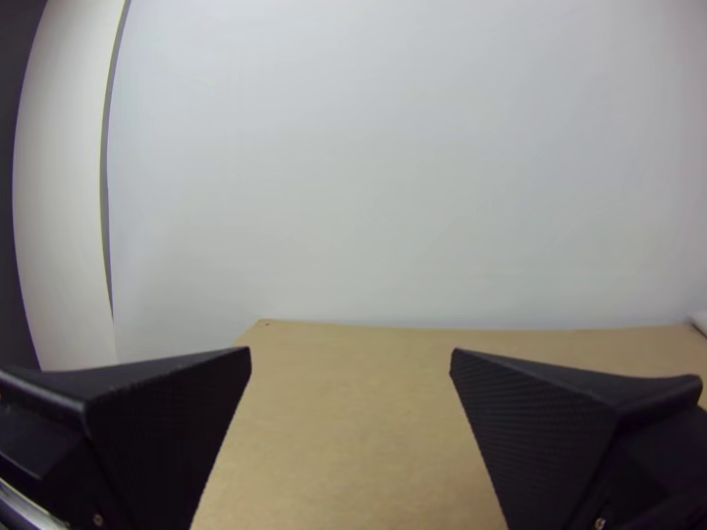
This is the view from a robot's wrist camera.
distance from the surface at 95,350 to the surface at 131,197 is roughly 449 mm
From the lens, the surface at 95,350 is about 701 mm away.
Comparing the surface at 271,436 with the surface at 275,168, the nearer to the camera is the surface at 271,436.
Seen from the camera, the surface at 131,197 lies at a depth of 601 mm.
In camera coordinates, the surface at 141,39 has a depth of 538 mm.
